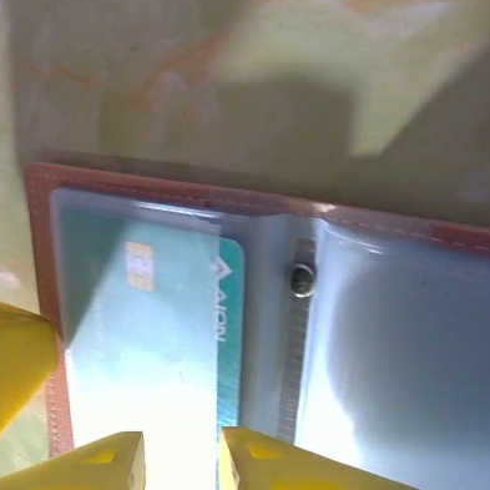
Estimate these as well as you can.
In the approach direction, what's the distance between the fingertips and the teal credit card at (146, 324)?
Measured along the approach axis, the fingertips are short of the teal credit card at (146, 324) by 2.8 cm.

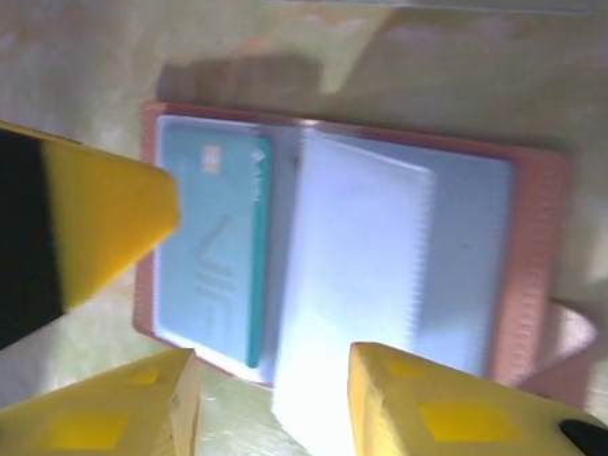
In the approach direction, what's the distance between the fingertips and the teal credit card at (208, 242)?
Measured along the approach axis, the fingertips are short of the teal credit card at (208, 242) by 10.3 cm.

